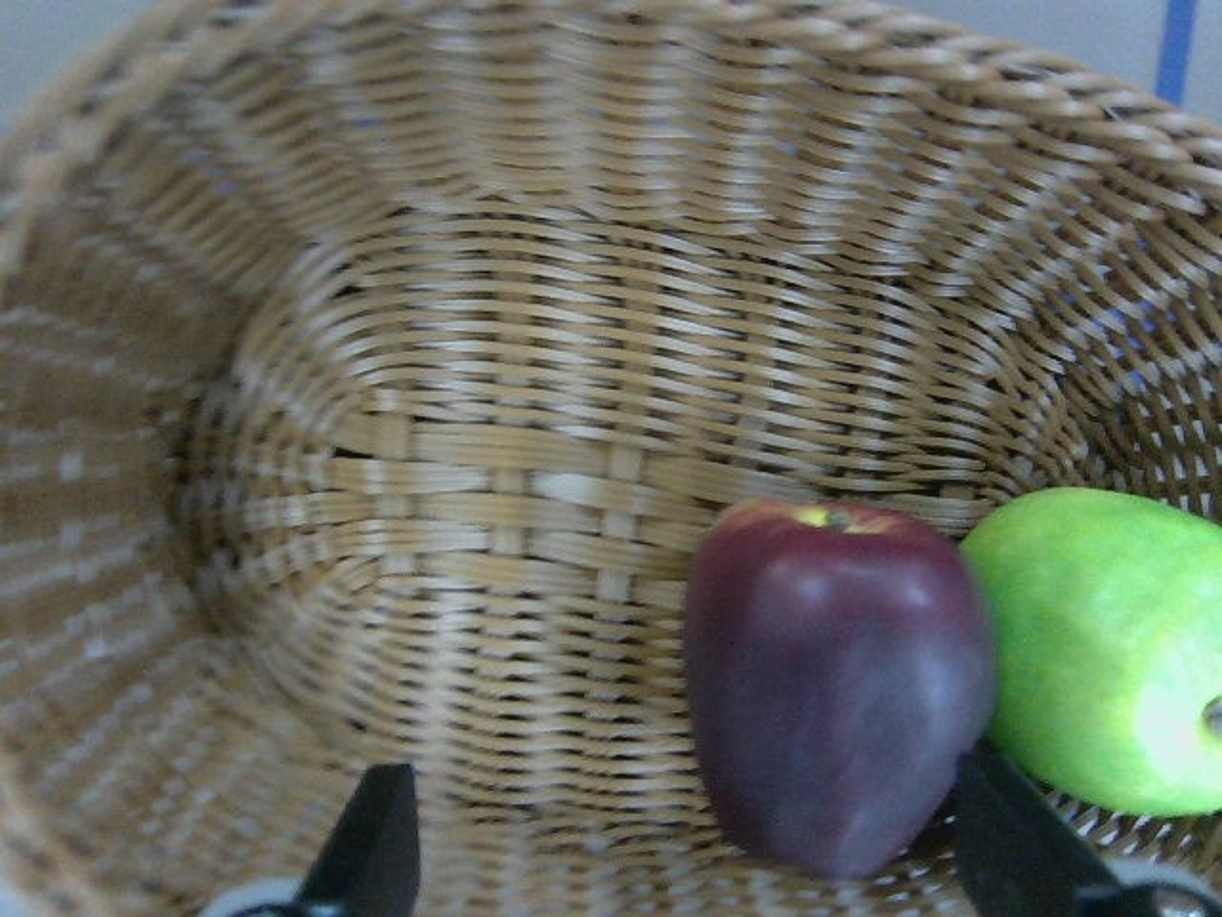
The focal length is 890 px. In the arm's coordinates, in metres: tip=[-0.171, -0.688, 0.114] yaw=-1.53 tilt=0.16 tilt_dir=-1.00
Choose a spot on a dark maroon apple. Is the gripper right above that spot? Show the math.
Dark maroon apple: at (842, 663)
Where the gripper would land: (610, 651)
Offset right in the picture ≈ 0.040 m
Offset up in the picture ≈ 0.012 m
Picture right, in the arm's axes = (cos(yaw), sin(yaw)) = (cos(-1.53), sin(-1.53)) = (0.041, -0.999)
Picture up, in the arm's axes = (-sin(yaw), cos(yaw)) = (0.999, 0.041)
Move = offset right × picture right + offset up × picture up = 0.040 × (0.041, -0.999) + 0.012 × (0.999, 0.041) = (0.014, -0.039) m
New position = tip + move = (-0.171, -0.688) + (0.014, -0.039) = (-0.157, -0.727) m
Distance to move = √(0.014² + (-0.039)²) = 0.041 m
Lined up (within 0.02 m)? 0.041 ≥ 0.02, so no
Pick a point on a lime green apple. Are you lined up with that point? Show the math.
Lime green apple: at (1100, 581)
Where the gripper would land: (610, 651)
Offset right in the picture ≈ 0.107 m
Offset up in the picture ≈ 0.026 m
Picture right, in the arm's axes = (cos(yaw), sin(yaw)) = (cos(-1.53), sin(-1.53)) = (0.041, -0.999)
Picture up, in the arm's axes = (-sin(yaw), cos(yaw)) = (0.999, 0.041)
Move = offset right × picture right + offset up × picture up = 0.107 × (0.041, -0.999) + 0.026 × (0.999, 0.041) = (0.030, -0.106) m
New position = tip + move = (-0.171, -0.688) + (0.030, -0.106) = (-0.141, -0.794) m
Distance to move = √(0.030² + (-0.106)²) = 0.110 m
Lined up (within 0.02 m)? 0.110 ≥ 0.02, so no
